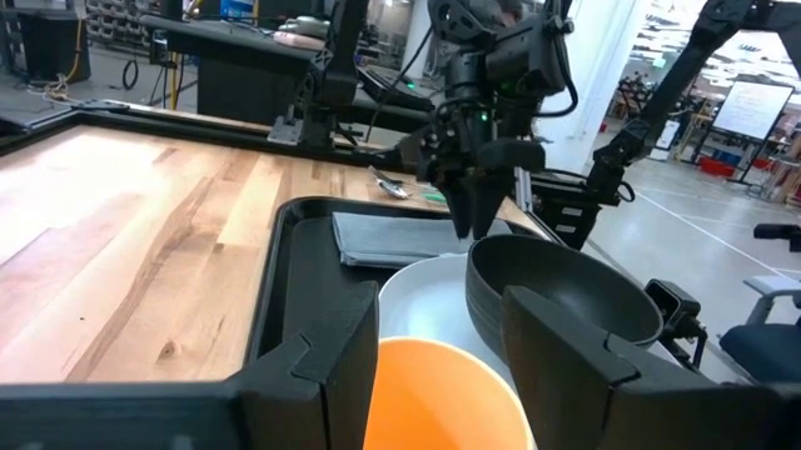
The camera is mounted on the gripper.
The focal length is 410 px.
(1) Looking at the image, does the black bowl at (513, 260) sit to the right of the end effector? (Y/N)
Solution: Y
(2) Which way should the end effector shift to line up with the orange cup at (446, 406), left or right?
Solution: right
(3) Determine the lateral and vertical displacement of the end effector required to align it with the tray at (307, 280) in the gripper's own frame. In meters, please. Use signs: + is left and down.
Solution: (0.106, 0.129)
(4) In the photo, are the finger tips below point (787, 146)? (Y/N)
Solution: Y
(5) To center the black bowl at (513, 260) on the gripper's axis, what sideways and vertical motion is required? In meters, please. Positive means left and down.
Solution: (-0.094, 0.106)
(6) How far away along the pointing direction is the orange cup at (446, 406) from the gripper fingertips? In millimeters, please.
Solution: 74
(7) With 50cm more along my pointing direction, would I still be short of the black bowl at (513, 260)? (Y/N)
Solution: N
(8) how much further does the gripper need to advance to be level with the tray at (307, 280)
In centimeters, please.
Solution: 26.2
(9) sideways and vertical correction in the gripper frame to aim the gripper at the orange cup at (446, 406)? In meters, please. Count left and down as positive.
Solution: (-0.012, 0.108)
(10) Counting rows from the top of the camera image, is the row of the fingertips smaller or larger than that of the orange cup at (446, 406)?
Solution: smaller
